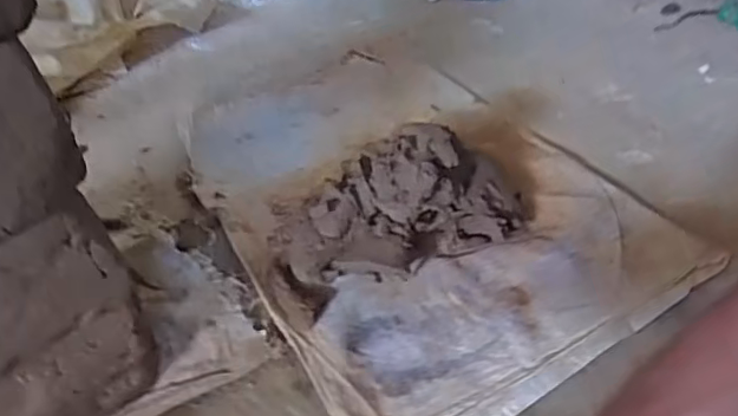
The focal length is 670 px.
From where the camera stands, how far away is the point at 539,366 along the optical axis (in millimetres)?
643

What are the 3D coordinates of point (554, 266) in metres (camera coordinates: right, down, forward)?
(0.206, 0.065, 0.735)

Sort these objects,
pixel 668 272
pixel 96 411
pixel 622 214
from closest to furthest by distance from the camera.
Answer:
1. pixel 96 411
2. pixel 668 272
3. pixel 622 214

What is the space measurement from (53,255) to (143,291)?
26.2 cm

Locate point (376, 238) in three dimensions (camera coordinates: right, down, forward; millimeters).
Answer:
(8, 33, 740)

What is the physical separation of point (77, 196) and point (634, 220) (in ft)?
1.944

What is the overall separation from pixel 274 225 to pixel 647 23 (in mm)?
767

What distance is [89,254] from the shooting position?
1.761 ft

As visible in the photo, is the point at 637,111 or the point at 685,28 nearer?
the point at 637,111

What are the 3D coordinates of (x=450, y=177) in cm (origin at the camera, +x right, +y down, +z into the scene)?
(8.8, -3.2, 71.7)

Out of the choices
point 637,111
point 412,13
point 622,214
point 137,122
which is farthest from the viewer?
point 412,13

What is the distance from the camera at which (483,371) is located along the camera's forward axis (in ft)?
2.128

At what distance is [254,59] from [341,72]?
20.5 cm

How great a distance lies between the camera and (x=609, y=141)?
0.906 m

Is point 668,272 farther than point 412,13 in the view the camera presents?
No

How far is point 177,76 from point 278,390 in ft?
2.436

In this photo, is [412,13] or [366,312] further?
[412,13]

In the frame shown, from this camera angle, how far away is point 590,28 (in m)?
1.181

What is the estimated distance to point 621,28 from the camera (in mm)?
1152

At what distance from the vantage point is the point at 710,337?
383 millimetres

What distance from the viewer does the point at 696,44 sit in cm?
106.5

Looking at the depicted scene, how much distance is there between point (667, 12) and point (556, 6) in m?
0.195

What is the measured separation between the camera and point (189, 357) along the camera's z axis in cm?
69.9
